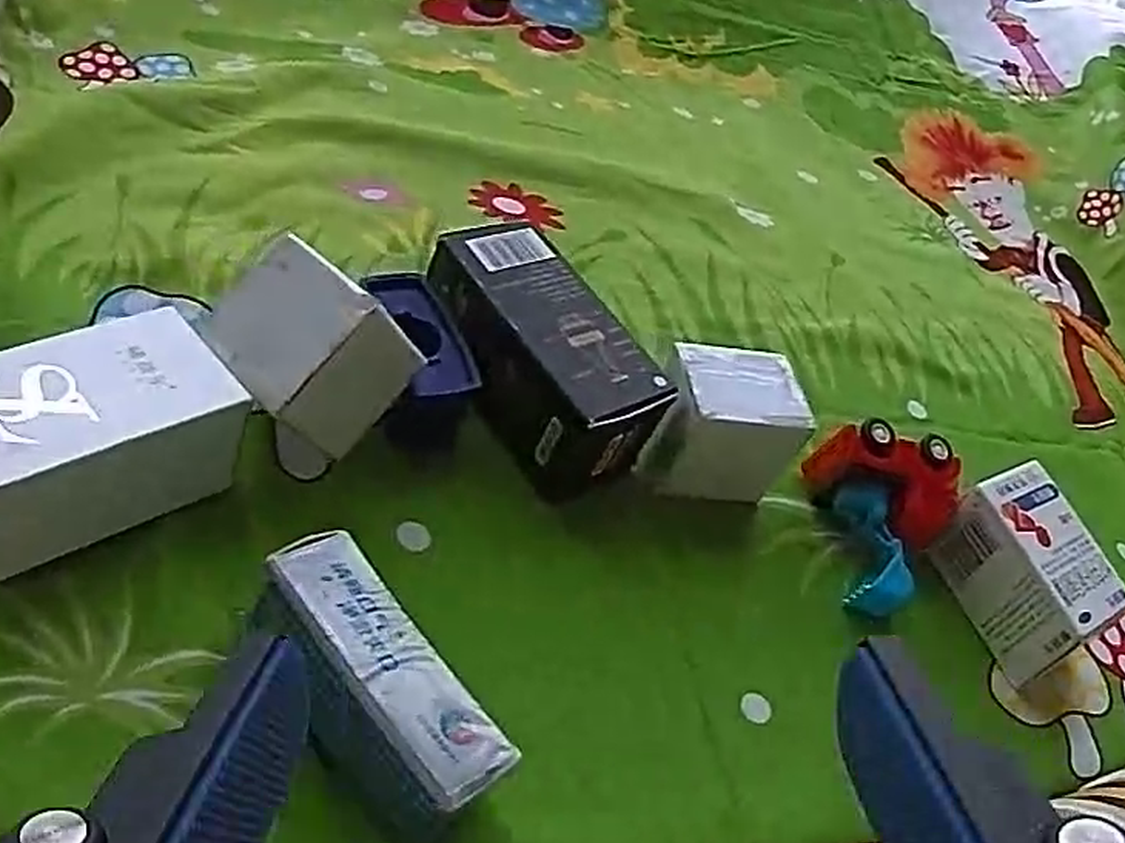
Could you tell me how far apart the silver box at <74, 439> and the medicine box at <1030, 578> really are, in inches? 11.4 inches
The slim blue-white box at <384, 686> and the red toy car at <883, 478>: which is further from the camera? The red toy car
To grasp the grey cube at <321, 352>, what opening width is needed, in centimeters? 4.0 centimeters
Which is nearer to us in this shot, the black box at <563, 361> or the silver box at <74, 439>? The silver box
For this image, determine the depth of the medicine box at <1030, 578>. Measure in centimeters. 29.1 centimeters
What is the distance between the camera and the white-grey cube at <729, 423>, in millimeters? 288 millimeters
